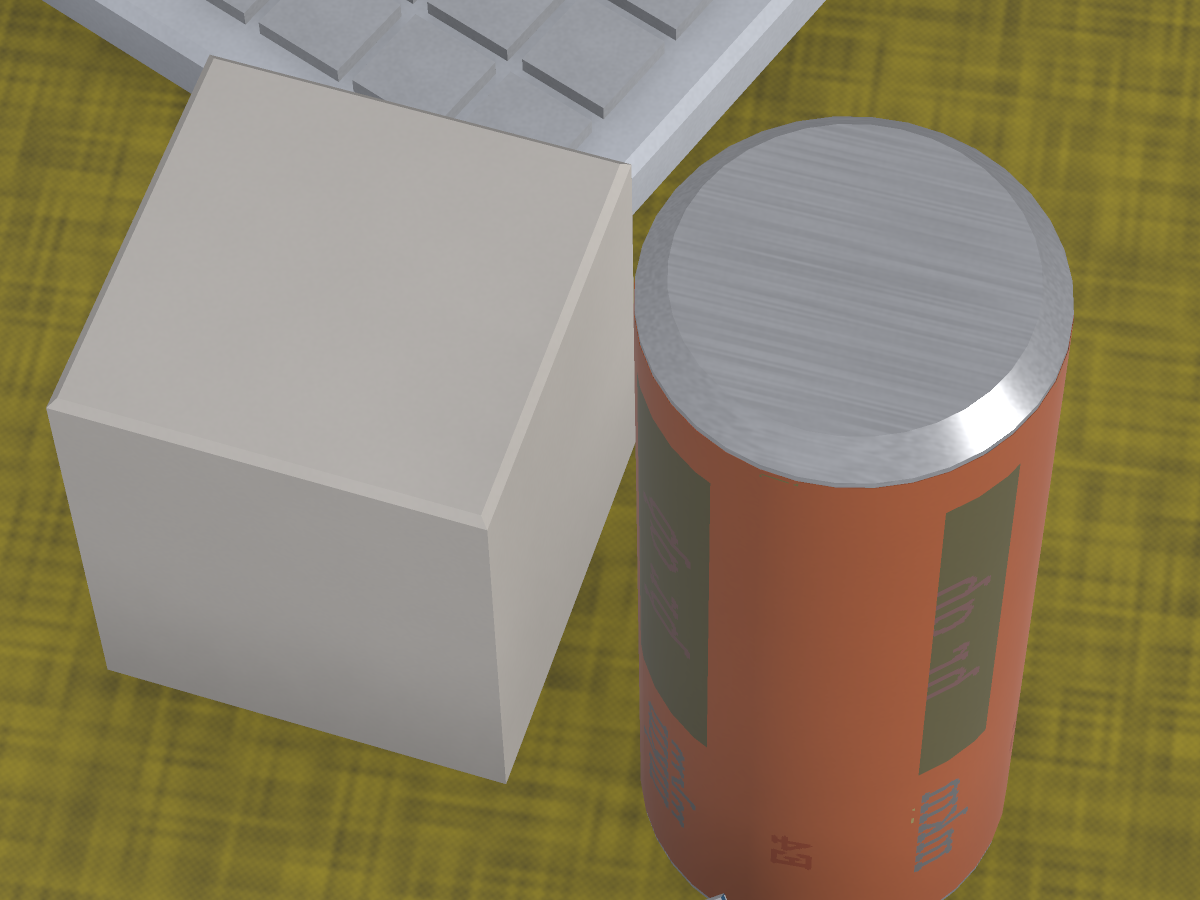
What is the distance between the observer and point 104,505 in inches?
23.62

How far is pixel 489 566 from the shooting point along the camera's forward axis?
0.579 m

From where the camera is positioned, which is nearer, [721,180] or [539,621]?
[721,180]

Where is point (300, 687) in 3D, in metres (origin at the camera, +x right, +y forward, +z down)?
(-0.043, 0.628, 0.034)

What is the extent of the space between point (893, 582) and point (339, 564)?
0.095 meters

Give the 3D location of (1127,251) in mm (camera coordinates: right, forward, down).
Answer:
(83, 682, -31)

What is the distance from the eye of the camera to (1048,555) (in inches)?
25.73

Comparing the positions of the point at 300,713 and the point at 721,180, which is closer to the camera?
the point at 721,180

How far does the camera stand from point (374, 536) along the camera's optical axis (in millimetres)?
582

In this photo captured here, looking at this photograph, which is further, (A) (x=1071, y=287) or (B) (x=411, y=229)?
(B) (x=411, y=229)

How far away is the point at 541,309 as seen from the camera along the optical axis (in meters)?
0.587

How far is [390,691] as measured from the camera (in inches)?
24.41

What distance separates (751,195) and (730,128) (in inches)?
6.72

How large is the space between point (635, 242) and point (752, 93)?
34mm

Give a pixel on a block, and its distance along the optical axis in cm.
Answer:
(353, 414), 57.9 cm

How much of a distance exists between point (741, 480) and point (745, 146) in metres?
0.044

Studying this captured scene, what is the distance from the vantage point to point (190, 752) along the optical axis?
638mm

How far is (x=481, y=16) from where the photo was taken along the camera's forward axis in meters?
0.687
